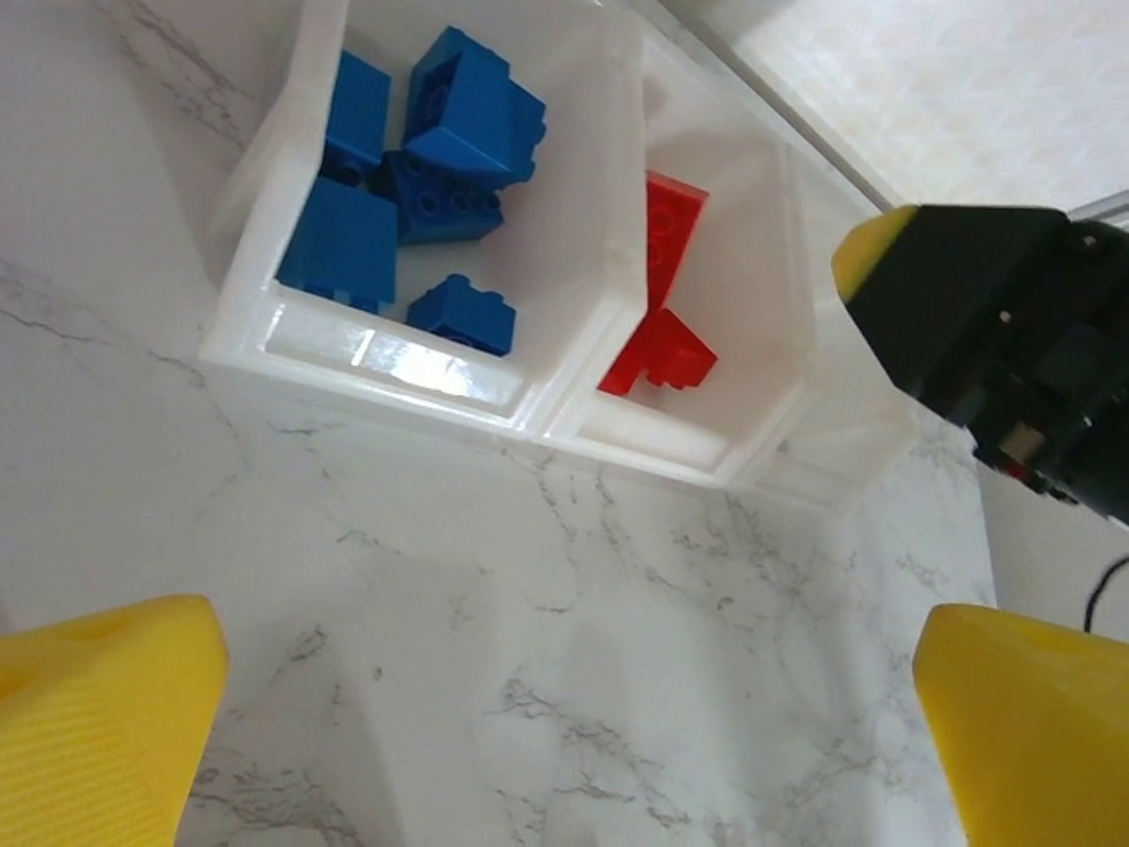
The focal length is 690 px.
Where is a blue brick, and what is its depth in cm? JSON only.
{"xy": [441, 207], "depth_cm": 27.1}
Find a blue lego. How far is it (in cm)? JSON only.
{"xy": [477, 318], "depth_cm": 25.7}
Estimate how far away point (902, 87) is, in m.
0.56
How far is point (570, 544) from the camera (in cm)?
30.8
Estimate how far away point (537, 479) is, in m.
0.30
